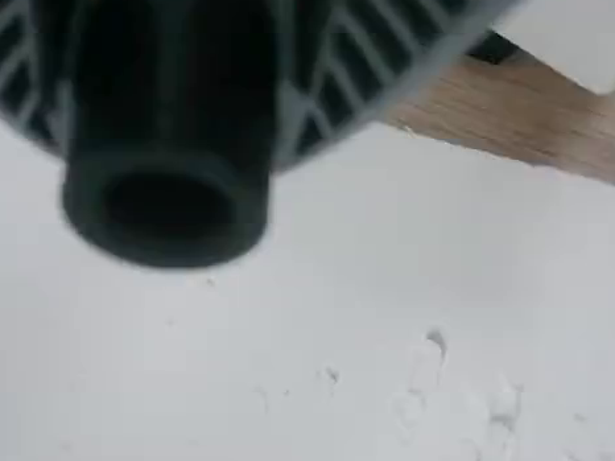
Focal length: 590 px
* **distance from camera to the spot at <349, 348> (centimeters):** 24
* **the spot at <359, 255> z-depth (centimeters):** 24
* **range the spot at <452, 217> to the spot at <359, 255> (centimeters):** 4
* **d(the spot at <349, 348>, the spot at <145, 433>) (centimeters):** 9
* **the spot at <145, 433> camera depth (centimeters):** 24
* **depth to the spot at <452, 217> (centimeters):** 24
